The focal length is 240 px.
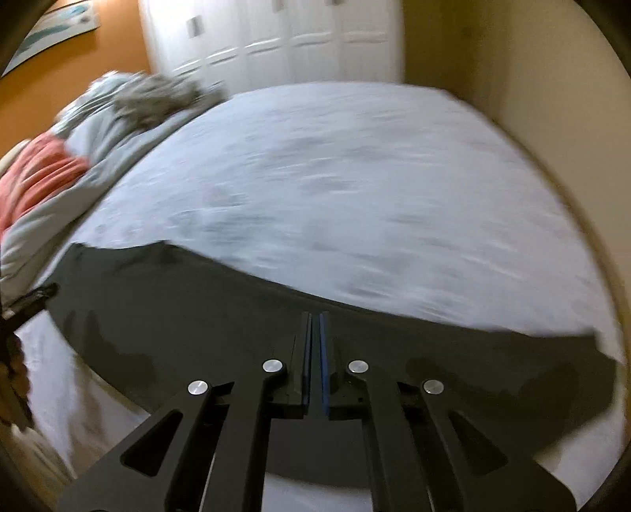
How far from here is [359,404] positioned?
0.07m

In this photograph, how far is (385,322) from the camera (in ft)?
0.73

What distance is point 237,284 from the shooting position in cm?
26.6

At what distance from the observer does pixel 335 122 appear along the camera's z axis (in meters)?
0.60

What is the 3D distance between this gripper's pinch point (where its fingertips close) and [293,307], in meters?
0.12

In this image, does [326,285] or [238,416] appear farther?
[326,285]

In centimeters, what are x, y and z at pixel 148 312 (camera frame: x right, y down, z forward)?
(-20.8, 7.1, 24.5)

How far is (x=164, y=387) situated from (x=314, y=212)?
0.970 ft

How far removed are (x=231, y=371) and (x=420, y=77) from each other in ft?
13.63

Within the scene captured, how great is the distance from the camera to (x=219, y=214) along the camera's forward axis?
14.47 inches

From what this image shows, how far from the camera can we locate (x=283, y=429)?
16.3 cm

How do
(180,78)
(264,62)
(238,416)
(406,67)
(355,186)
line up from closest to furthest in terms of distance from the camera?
1. (238,416)
2. (355,186)
3. (180,78)
4. (264,62)
5. (406,67)

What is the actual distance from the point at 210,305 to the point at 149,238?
0.731 ft

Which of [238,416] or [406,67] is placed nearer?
[238,416]

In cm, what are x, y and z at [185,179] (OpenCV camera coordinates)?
(-30.0, -17.7, 48.4)

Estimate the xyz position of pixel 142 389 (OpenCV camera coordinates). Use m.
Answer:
(-0.187, 0.144, 0.183)

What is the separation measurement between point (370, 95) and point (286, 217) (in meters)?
0.85

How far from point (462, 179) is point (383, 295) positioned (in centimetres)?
30.9

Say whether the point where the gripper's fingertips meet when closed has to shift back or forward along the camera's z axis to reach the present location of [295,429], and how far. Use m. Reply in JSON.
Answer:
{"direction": "forward", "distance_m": 0.034}

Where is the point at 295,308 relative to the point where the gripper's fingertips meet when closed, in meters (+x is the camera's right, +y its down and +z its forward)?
(-0.021, 0.016, 0.112)

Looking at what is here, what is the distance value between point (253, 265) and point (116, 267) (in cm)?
24.4

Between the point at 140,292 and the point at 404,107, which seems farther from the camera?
the point at 404,107

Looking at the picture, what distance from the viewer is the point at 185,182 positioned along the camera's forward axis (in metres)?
0.48

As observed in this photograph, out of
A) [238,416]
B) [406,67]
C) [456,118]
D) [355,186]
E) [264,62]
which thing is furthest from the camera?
[406,67]

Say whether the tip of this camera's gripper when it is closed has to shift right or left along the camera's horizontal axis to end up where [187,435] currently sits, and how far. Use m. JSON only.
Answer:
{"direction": "left", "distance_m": 0.035}

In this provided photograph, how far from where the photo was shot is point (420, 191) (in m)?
0.36

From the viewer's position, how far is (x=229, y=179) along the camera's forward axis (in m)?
0.44
